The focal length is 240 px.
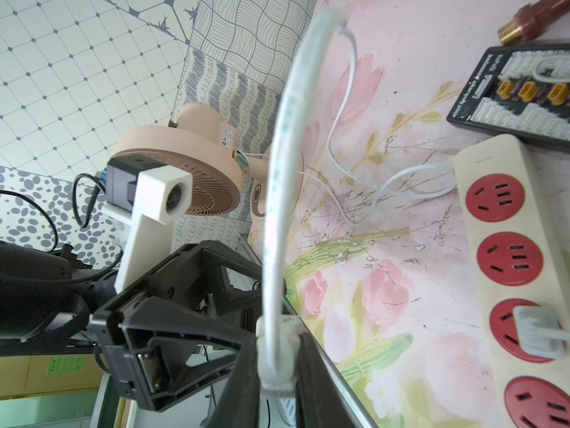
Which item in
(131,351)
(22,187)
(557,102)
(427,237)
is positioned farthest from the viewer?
(22,187)

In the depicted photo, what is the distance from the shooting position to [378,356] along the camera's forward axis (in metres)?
0.29

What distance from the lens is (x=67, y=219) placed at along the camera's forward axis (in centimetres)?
52.3

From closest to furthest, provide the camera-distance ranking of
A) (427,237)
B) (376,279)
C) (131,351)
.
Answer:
(131,351) → (427,237) → (376,279)

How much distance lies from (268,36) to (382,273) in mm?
599

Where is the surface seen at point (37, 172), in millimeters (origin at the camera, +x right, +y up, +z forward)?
(-517, 81, 475)

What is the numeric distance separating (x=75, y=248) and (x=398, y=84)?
0.73m

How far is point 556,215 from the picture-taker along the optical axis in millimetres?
191

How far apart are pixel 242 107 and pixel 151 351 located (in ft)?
1.94

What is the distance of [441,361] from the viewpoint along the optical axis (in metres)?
0.24

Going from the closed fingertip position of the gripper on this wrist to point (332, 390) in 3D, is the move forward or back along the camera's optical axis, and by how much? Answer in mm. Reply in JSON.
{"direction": "back", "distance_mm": 29}

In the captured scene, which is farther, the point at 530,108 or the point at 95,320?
the point at 530,108

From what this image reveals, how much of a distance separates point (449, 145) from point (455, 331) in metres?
0.17

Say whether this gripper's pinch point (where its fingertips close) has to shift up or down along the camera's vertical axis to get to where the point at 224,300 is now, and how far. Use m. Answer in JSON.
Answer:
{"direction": "down", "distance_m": 0.025}

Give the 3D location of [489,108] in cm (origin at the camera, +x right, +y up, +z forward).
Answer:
(18.5, 8.9, 22.3)

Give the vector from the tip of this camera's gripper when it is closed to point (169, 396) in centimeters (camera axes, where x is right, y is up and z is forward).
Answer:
(-7.1, -6.0, 5.7)

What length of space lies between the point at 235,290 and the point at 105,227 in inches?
20.16

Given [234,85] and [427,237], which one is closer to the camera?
[427,237]

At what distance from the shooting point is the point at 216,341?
0.466 ft

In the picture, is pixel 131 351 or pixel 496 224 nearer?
pixel 131 351

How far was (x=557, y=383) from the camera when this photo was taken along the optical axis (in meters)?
0.16

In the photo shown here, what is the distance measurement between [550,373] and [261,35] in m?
0.71

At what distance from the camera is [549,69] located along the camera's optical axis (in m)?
0.19

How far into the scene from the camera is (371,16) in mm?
405

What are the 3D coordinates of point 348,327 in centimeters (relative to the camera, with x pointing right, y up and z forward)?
(8.6, -14.3, 33.2)

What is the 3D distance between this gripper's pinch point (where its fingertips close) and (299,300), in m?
0.35

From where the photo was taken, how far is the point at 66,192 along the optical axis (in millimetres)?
507
